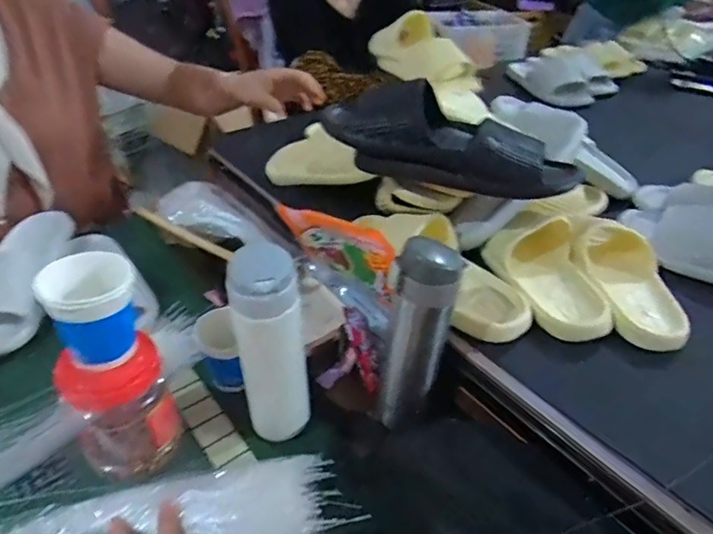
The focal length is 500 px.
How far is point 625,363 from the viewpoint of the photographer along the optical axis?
53.1cm

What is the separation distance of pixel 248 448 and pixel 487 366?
0.277 metres

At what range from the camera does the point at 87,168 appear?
943mm

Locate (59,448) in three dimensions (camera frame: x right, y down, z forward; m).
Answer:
(-0.333, 0.204, 0.586)

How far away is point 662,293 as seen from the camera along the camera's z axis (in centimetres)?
59.3

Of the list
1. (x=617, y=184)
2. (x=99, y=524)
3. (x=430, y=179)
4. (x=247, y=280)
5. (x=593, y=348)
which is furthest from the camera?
(x=617, y=184)

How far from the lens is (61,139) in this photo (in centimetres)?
90.5

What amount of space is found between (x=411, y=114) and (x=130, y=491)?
0.494 m

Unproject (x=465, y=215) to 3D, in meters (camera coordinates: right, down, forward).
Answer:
(0.149, -0.070, 0.679)

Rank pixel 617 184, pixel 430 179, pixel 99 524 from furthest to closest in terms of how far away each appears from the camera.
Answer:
pixel 617 184 > pixel 430 179 > pixel 99 524

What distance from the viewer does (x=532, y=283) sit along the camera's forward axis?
60.1 centimetres

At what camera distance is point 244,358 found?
1.675ft

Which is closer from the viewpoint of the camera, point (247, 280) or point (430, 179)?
point (247, 280)

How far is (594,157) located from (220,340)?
0.652m

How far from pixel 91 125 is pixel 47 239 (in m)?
0.275

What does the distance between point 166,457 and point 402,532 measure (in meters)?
0.255

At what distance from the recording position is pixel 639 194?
777mm

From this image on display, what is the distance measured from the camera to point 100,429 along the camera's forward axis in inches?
19.81

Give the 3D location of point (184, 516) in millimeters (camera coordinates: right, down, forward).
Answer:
(-162, 237, 492)

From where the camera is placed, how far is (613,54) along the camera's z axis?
1.285m

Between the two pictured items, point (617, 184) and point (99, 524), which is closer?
point (99, 524)

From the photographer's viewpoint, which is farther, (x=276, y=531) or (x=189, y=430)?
(x=189, y=430)

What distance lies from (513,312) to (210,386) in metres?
0.371
